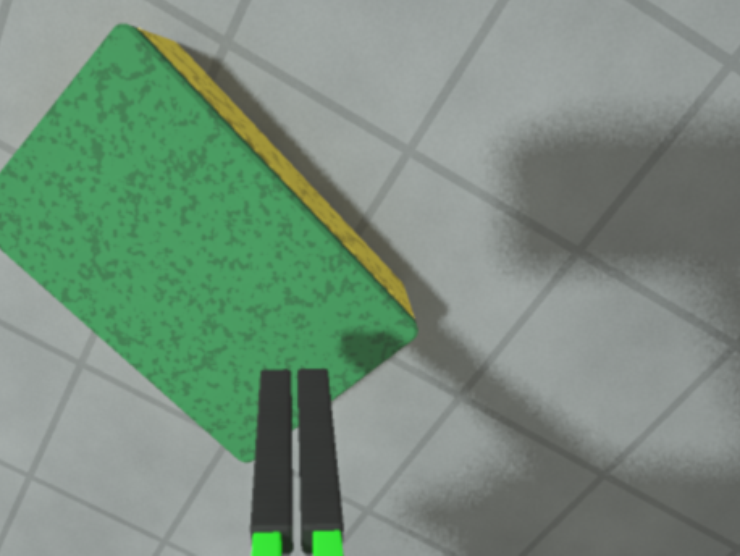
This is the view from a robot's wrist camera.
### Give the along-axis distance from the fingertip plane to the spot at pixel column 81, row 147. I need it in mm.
About 47 millimetres, forward only.

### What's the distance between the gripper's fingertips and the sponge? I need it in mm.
The gap is 47 millimetres.

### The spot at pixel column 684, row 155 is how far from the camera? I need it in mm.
I'd estimate 134 millimetres.

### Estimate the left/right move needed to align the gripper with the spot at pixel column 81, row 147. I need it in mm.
Close to 50 millimetres left.

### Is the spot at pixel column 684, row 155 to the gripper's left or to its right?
Right, that's it.

